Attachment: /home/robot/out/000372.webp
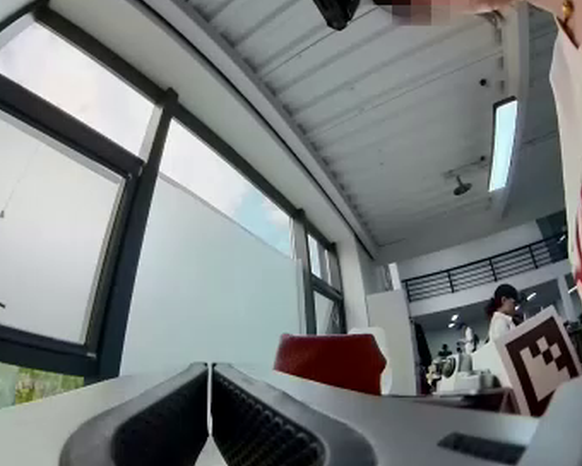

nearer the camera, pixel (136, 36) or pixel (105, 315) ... Pixel (105, 315)
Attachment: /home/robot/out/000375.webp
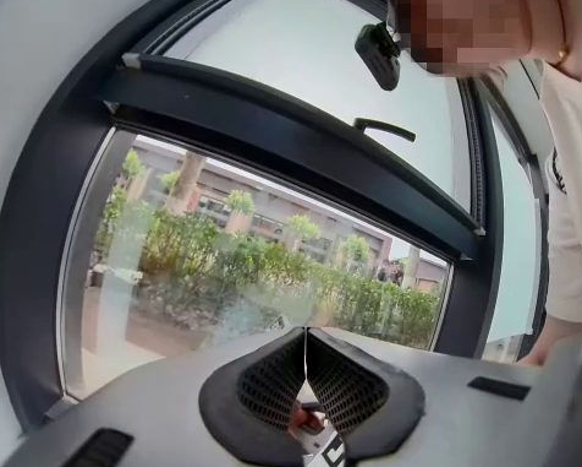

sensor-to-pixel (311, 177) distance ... 0.3 m
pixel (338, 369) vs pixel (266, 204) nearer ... Pixel (338, 369)
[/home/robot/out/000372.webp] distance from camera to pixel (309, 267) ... 2.4 m
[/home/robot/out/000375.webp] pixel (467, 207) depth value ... 0.4 m
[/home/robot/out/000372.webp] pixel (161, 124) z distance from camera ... 1.2 m
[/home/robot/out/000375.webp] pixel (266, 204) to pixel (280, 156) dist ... 0.1 m
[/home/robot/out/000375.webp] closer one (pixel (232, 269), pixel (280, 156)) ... Pixel (280, 156)
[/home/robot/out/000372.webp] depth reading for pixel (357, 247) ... 3.4 m
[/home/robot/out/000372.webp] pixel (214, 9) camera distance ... 1.3 m
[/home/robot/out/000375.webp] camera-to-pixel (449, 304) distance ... 0.4 m
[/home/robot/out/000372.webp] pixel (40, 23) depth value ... 0.7 m
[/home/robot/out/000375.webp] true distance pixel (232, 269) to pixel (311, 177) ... 0.2 m
